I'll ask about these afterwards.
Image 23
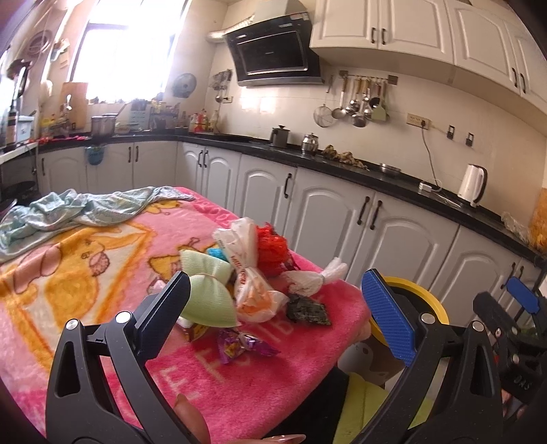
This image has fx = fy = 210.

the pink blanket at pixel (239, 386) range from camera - 18.1 centimetres
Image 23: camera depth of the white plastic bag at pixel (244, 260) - 32.2 centimetres
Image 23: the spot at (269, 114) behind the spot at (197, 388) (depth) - 152.1 centimetres
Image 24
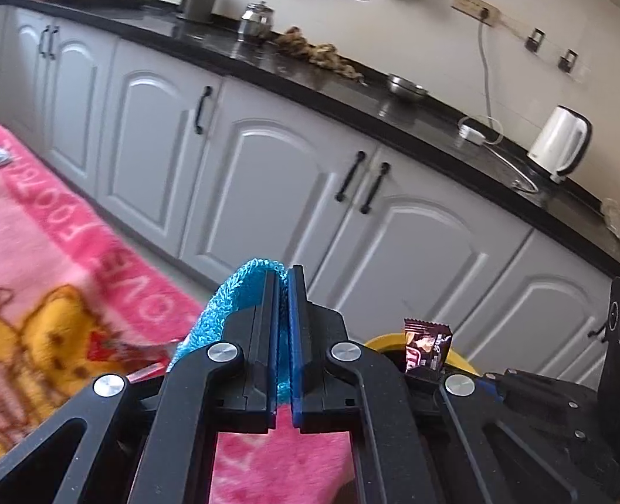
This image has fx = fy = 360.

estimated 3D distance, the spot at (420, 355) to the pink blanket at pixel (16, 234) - 45.9 centimetres
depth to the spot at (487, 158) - 81.3 centimetres
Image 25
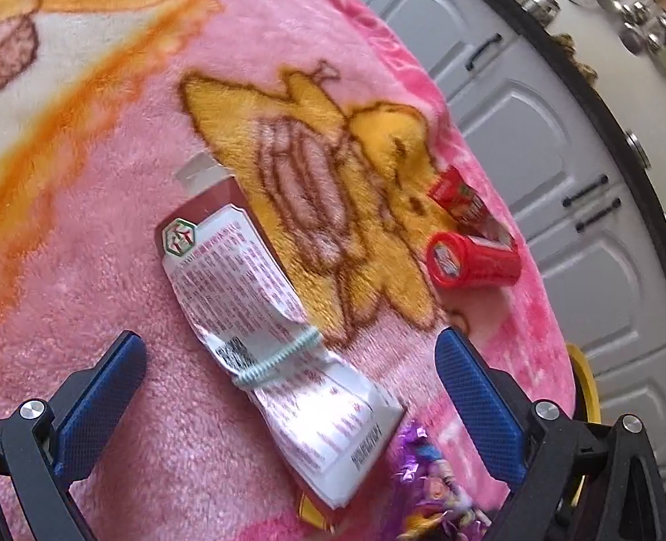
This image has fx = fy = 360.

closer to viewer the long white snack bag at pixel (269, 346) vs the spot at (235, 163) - the long white snack bag at pixel (269, 346)
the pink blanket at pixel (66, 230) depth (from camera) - 10.3 centimetres
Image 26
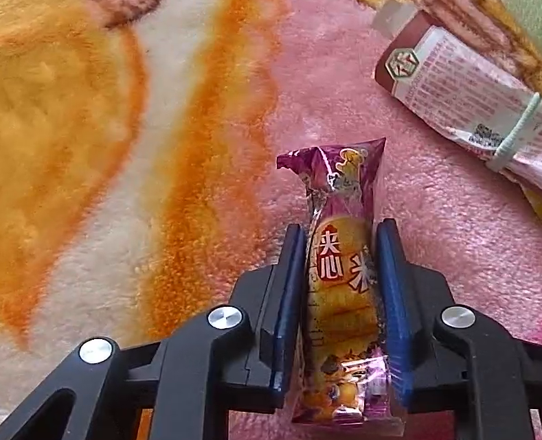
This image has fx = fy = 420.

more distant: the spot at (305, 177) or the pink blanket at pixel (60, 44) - the pink blanket at pixel (60, 44)
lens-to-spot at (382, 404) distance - 8.4 centimetres
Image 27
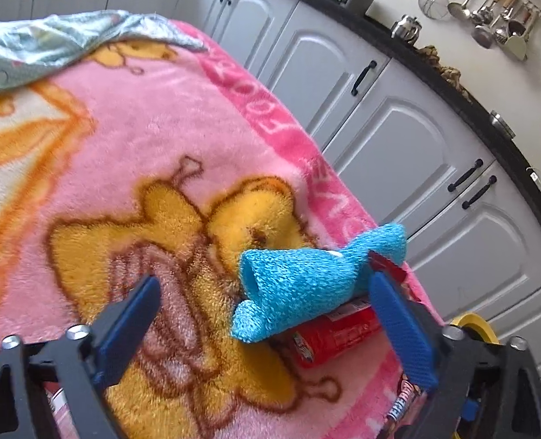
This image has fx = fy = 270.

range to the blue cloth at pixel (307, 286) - 13.6 centimetres
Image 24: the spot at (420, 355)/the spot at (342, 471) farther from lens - the spot at (342, 471)
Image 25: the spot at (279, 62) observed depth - 21.7 centimetres
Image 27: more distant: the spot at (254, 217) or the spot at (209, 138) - the spot at (209, 138)
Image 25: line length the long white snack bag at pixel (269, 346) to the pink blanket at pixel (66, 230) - 8.5 centimetres
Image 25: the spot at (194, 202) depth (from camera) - 11.7 centimetres
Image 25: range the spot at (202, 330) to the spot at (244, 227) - 3.9 centimetres
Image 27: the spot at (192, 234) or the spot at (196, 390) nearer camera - the spot at (196, 390)
